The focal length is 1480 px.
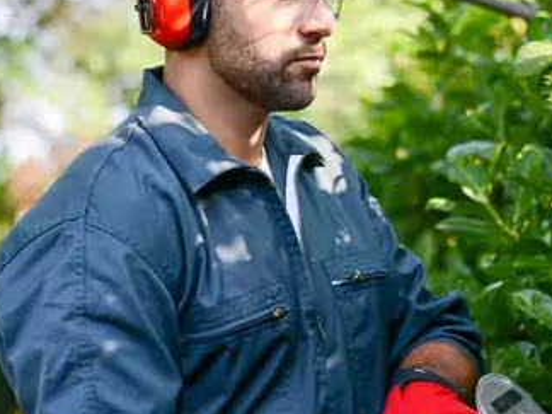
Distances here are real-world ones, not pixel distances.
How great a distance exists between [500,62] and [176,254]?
1.42 metres

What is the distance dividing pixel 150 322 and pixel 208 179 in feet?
0.93

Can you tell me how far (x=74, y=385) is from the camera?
2.08 meters

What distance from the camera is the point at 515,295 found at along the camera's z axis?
2168mm

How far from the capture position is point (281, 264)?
2.38 metres

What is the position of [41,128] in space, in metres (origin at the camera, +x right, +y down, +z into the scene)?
(-3.67, -1.23, 23.20)

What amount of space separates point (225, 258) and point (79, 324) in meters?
0.31

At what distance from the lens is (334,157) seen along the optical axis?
2761mm

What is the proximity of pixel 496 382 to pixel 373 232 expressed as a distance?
595mm

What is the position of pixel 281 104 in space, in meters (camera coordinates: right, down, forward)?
(0.01, -0.17, 2.44)

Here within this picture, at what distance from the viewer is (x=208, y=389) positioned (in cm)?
228

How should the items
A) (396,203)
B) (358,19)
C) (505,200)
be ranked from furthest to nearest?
(358,19)
(396,203)
(505,200)

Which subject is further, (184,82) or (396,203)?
(396,203)

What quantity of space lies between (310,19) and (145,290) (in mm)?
560

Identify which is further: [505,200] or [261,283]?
[505,200]

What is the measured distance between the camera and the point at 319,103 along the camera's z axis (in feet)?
67.1

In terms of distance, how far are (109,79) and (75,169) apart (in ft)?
68.9

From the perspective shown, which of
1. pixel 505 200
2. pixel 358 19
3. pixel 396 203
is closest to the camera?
pixel 505 200

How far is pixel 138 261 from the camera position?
2.17 m

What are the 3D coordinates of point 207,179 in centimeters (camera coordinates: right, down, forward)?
(-11, -4, 233)

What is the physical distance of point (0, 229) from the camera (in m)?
10.5

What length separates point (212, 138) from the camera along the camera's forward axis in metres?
2.41
